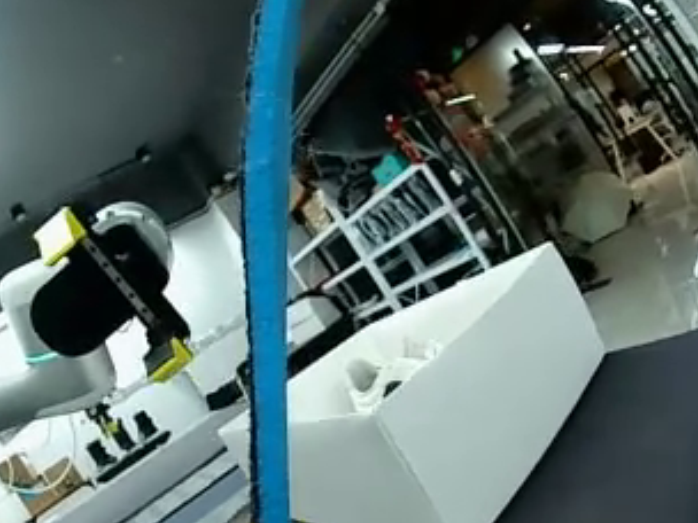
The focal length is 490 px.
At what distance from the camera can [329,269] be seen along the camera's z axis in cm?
516.9

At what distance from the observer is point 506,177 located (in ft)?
12.250

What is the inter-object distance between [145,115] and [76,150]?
722 millimetres

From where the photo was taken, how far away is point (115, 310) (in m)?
0.334

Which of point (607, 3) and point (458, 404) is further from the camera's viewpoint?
point (607, 3)

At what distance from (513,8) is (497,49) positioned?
57.0 cm

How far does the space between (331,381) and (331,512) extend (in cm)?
26.5

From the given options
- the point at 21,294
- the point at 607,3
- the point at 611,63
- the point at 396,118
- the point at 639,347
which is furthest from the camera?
the point at 611,63

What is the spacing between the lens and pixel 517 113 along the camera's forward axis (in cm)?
507.5

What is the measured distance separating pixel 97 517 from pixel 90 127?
136.14 inches

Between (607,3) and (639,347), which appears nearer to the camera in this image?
(639,347)

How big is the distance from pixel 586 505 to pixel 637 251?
12.595 ft

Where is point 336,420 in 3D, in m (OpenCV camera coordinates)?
(-0.008, 0.115, 0.336)

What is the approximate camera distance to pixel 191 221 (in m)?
5.093

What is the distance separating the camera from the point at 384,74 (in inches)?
141.52

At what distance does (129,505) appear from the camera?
3.998ft

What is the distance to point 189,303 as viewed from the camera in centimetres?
473.2

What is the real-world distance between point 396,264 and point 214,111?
2495 millimetres

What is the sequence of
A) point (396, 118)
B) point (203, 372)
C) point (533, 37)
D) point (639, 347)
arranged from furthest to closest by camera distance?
point (533, 37), point (203, 372), point (396, 118), point (639, 347)

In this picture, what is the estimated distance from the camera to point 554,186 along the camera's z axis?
195.33 inches

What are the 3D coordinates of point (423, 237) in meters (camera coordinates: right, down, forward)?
(0.671, -0.227, 4.323)

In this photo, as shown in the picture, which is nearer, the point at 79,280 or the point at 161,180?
the point at 79,280

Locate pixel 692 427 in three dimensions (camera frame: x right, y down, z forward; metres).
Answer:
(0.262, 0.105, 0.279)
